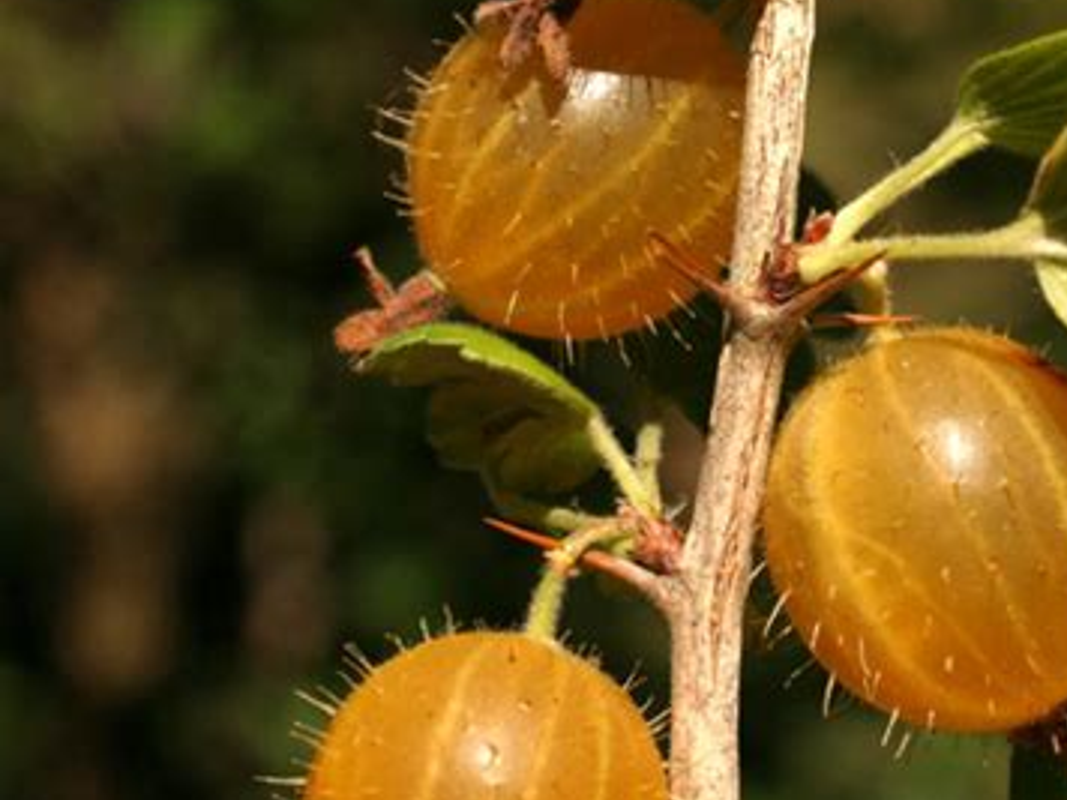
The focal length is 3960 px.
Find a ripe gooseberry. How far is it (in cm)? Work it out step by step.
Pixel: (954, 531)
Edges: (855, 355), (1056, 708)
Size in the image = √((1056 - 855)² + (708 - 355)²) = 406 px
Real size ≈ 1.7 cm
Distance from the camera = focal length · real size / size in the image = 3960 · 1.7 / 406 = 16.6 cm
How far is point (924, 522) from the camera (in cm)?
16.8
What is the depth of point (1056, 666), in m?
0.17
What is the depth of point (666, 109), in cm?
17.5
